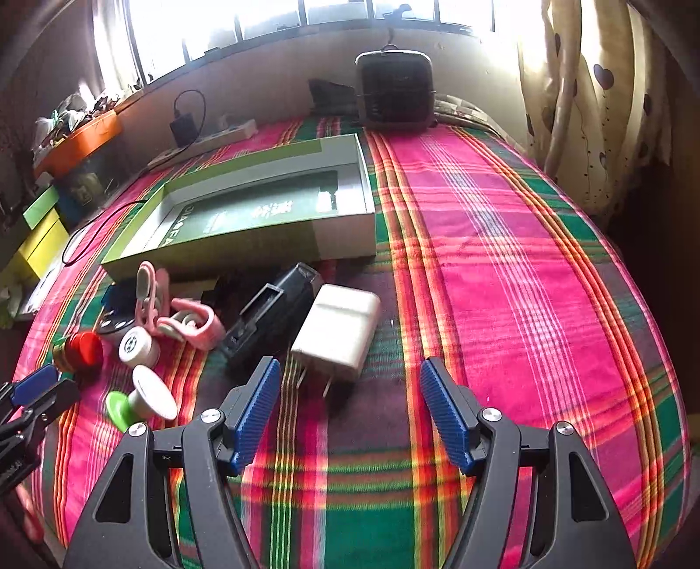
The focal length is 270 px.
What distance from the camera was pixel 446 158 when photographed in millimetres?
275

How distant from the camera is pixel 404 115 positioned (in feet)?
1.078

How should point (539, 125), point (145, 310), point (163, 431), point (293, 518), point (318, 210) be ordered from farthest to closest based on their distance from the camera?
point (539, 125)
point (318, 210)
point (145, 310)
point (293, 518)
point (163, 431)

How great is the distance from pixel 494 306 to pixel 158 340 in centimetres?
22.0

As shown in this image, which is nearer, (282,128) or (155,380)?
(155,380)

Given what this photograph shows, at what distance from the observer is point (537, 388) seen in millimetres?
107

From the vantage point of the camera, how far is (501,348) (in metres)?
0.125

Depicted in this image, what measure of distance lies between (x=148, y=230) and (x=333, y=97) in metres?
0.429

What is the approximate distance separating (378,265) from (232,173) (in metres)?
0.209

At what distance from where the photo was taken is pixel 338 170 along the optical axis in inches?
10.20

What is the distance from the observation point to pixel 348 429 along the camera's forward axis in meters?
0.110

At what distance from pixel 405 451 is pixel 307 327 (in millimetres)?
73

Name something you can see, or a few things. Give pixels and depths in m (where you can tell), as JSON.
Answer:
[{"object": "dark heater", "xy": [396, 90], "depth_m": 0.300}, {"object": "curtain", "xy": [582, 110]}]

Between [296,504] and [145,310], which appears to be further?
[145,310]

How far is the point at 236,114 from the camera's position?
0.467 meters

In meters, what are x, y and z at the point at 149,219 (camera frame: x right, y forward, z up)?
(-0.224, 0.234, 0.083)

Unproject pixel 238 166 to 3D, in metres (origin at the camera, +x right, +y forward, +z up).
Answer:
(-0.122, 0.256, 0.141)

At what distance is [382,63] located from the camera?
27.2 centimetres
